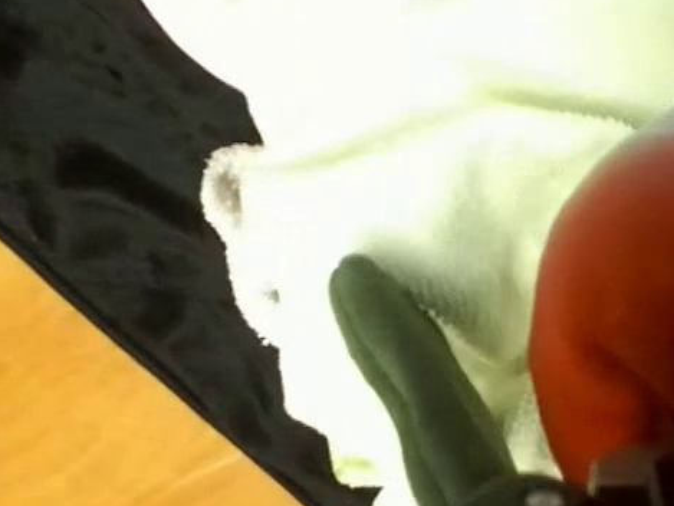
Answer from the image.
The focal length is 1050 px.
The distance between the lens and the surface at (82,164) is 0.393 metres.
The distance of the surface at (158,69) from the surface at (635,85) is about 0.193 metres.
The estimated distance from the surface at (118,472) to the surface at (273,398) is 0.086 metres.
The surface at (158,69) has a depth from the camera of 0.370 metres.
